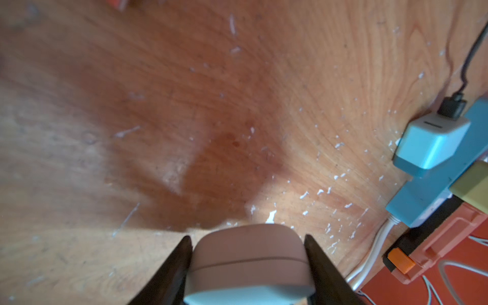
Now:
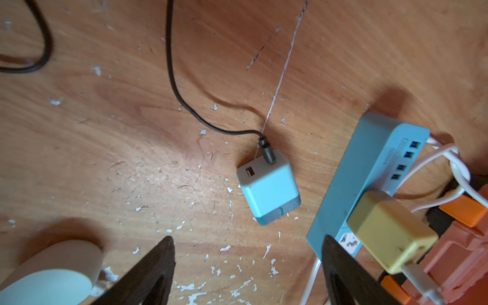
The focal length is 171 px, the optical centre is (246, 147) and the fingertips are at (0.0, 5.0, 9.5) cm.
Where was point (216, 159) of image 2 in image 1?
[407, 108]
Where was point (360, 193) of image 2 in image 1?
[471, 163]
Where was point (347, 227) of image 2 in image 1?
[447, 192]
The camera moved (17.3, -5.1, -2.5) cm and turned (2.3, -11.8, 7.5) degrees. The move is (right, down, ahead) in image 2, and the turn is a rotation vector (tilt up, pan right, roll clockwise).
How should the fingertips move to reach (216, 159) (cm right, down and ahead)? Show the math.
Match in image 1: (407, 108)
Lens distortion: small
With the camera's turn undone = (407, 108) rotated by (-2.3, 11.8, -7.5) degrees = (479, 77)
Shift in x = 479 - 216 = 263 px
Pixels from centre = 479 - 246 = 233 px
Depth = (focal length × move right - pixels from centre × move ahead) / shift = (171 × 17.3 - 233 × (-2.5)) / 263 = (2958.3 - (-582.5)) / 263 = 3540.8 / 263 = 13.5 cm
Right of the camera = (x - centre x) × depth / focal length = (216 - 246) × 13.5 / 171 = -2.4 cm
Down from the camera = (y - centre y) × depth / focal length = (159 - 147) × 13.5 / 171 = 0.9 cm
Offset = (right, down, depth) - fingertips = (-2.4, 0.9, 13.5) - (0.0, 5.0, 9.5) = (-2.4, -4.1, 4.0) cm
Would the fingertips close on that exact spot? no
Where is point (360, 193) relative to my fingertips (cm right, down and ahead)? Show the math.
Match in image 1: (471, 163)
Lens distortion: small
With the camera's turn undone = (471, 163) rotated by (-2.3, 11.8, -7.5) degrees = (607, 133)
Shift in x = 607 - 360 = 247 px
Pixels from centre = 607 - 246 = 361 px
Depth = (focal length × move right - pixels from centre × move ahead) / shift = (171 × 17.3 - 361 × (-2.5)) / 247 = (2958.3 - (-902.5)) / 247 = 3860.8 / 247 = 15.6 cm
Right of the camera ≈ 10.4 cm
Down from the camera ≈ 3.9 cm
Offset = (right, down, depth) - fingertips = (10.4, 3.9, 15.6) - (0.0, 5.0, 9.5) = (10.4, -1.1, 6.1) cm
Would the fingertips close on that exact spot? no
